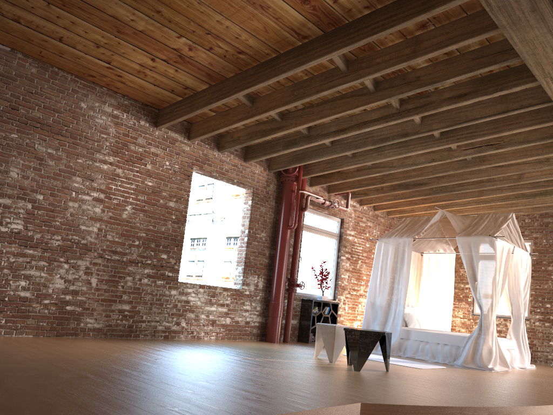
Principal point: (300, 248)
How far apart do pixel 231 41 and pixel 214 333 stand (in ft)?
14.9

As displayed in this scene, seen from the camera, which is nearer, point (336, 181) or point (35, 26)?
point (35, 26)

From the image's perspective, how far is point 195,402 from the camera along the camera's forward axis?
10.3 feet

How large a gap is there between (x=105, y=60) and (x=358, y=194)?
5.87 metres

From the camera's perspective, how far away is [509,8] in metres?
3.67

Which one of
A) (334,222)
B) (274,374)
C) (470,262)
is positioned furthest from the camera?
(334,222)

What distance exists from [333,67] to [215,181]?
22.3 meters

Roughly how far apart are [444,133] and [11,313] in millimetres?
6289

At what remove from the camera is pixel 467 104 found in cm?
632

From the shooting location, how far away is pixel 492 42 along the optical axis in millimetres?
4959

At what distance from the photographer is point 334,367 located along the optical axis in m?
5.78

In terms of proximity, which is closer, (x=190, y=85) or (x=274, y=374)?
(x=274, y=374)

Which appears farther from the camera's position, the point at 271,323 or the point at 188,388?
the point at 271,323

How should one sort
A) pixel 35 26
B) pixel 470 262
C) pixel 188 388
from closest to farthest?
pixel 188 388
pixel 35 26
pixel 470 262

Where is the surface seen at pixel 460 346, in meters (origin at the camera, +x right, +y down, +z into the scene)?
(2.62, 1.59, 7.74)

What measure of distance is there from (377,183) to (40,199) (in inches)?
229

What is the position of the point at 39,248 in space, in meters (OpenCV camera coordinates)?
(-3.22, -0.01, 5.89)

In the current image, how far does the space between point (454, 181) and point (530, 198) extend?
1.93 metres

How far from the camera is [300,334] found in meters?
9.31

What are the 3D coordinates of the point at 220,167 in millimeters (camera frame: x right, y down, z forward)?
(-1337, -1361, 7963)

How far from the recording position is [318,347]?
6762 mm

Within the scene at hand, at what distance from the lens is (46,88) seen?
595cm

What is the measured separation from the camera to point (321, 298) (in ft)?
31.2
